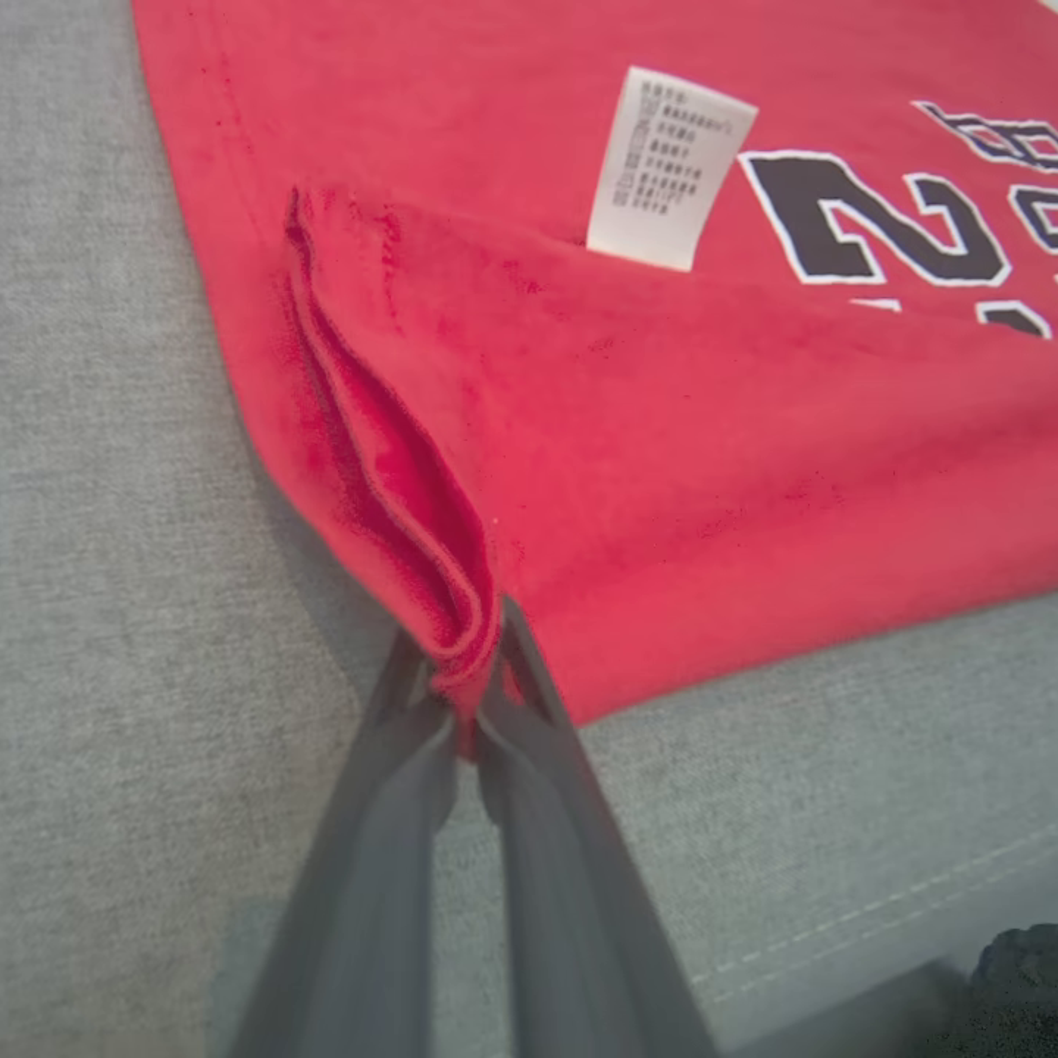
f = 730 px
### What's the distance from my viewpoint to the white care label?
approximately 12.7 centimetres

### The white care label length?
approximately 3.2 centimetres

